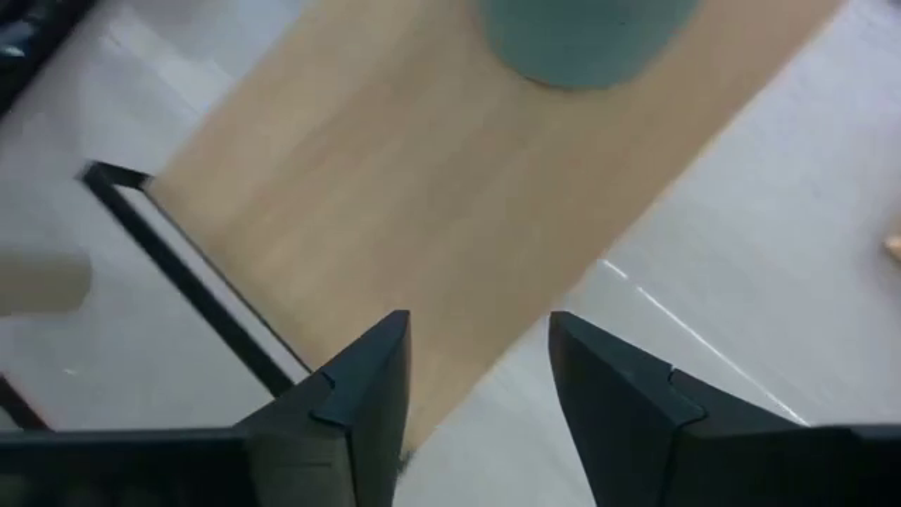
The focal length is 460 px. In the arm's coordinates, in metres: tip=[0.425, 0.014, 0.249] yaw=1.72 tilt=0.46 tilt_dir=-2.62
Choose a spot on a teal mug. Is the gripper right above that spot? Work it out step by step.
Teal mug: at (573, 42)
Going straight down, the gripper lands at: (512, 309)
Offset right in the picture ~ 0.027 m
Offset up in the picture ~ 0.103 m
Picture right, in the arm's axes = (cos(yaw), sin(yaw)) = (cos(1.72), sin(1.72)) = (-0.149, 0.989)
Picture up, in the arm's axes = (-sin(yaw), cos(yaw)) = (-0.989, -0.149)
Move = offset right * picture right + offset up * picture up = 0.027 * (-0.149, 0.989) + 0.103 * (-0.989, -0.149) = (-0.106, 0.011) m
New position = tip + move = (0.425, 0.014) + (-0.106, 0.011) = (0.319, 0.025) m
Distance to move = sqrt((-0.106)**2 + 0.011**2) = 0.107 m
Lined up (within 0.02 m)? 0.107 >= 0.02, so no
